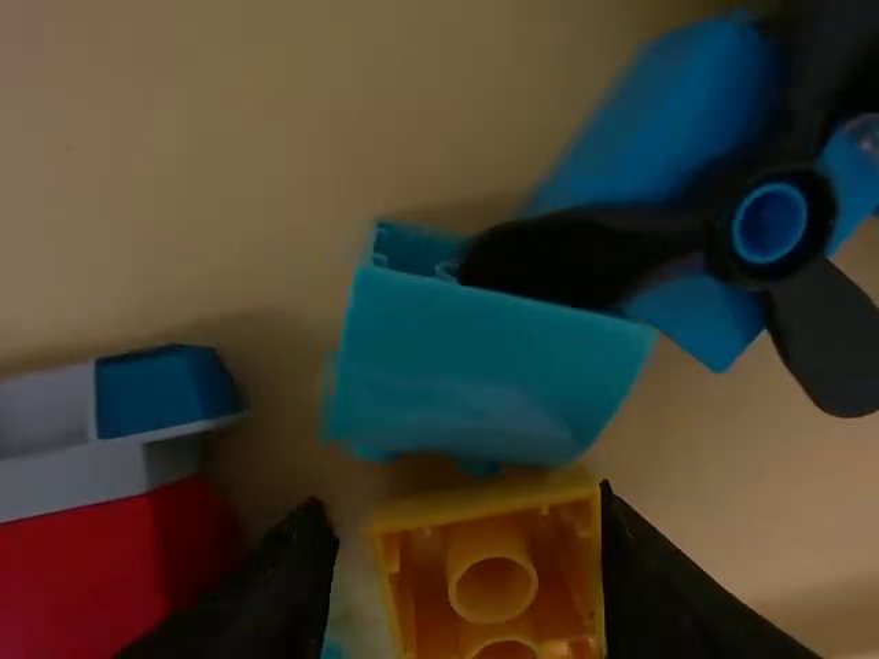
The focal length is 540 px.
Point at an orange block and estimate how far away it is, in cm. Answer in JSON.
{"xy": [489, 569], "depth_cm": 8.2}
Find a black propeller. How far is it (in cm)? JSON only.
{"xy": [758, 213], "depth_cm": 6.0}
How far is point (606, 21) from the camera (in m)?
0.076
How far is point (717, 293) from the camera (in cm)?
6.8
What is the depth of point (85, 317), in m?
0.082
